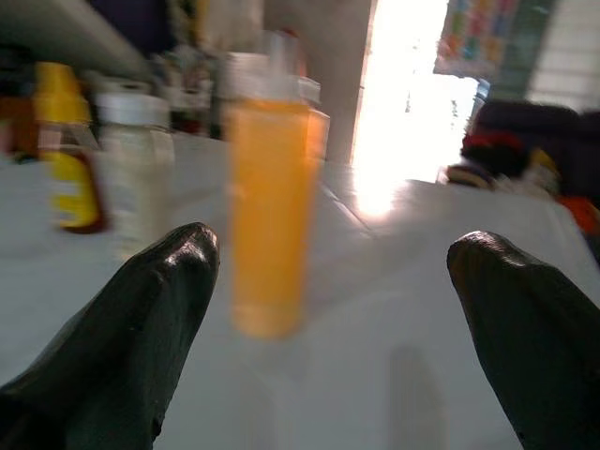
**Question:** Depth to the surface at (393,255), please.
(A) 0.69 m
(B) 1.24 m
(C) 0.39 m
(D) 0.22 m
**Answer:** C

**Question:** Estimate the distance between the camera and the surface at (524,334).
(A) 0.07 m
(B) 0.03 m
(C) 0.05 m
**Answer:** A

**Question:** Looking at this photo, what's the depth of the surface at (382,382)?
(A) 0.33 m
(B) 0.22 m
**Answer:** B

